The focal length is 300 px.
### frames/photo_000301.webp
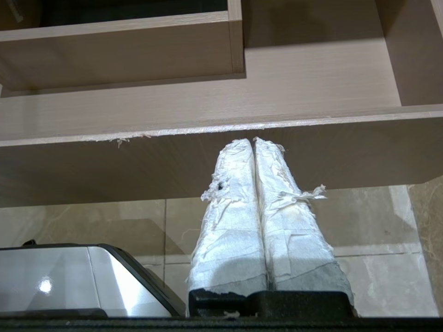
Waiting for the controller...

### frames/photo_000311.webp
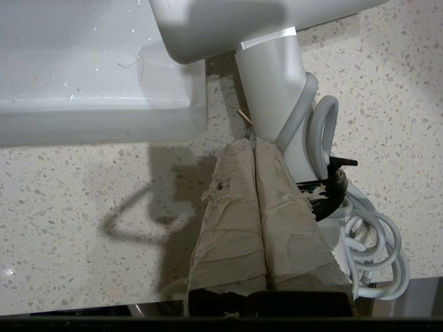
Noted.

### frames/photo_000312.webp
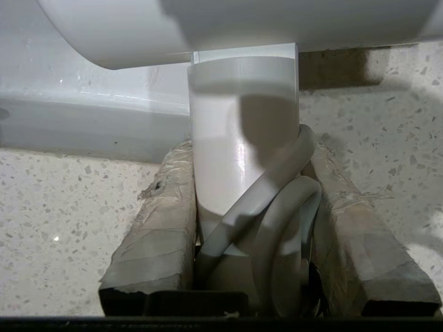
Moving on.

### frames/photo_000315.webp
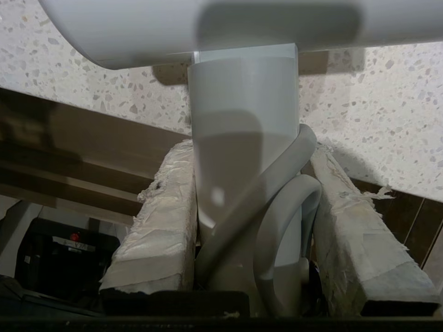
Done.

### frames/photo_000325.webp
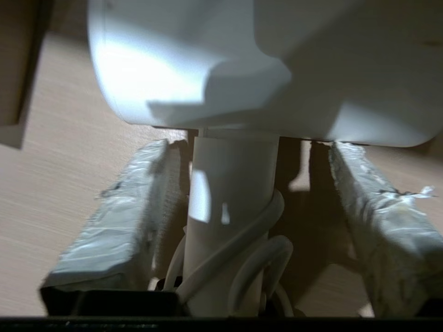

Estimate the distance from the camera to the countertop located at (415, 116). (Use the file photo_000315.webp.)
16.8 cm

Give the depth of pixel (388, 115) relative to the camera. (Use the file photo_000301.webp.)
24.0 cm

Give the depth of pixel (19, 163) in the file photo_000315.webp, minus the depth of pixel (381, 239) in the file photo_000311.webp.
48.4 cm

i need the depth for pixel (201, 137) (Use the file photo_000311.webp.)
20.7 cm

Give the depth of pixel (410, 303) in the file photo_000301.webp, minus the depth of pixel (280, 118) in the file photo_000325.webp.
47.5 cm

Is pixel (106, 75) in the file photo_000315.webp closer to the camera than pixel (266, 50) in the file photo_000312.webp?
No

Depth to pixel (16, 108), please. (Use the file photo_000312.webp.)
26.9 cm

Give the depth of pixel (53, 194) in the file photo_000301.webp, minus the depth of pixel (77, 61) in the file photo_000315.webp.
24.4 cm

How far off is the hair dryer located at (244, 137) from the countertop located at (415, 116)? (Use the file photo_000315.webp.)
12.7 cm

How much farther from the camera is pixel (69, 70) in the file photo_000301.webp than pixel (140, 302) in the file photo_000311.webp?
23.6 cm

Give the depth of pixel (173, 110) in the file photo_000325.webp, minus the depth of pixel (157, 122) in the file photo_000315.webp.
-7.4 cm

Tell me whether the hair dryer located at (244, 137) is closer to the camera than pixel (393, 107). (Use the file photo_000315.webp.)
Yes

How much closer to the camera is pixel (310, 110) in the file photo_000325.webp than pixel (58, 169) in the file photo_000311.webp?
9.5 cm

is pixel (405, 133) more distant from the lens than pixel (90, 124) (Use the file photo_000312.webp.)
No

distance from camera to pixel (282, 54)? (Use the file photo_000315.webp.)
9.3 cm

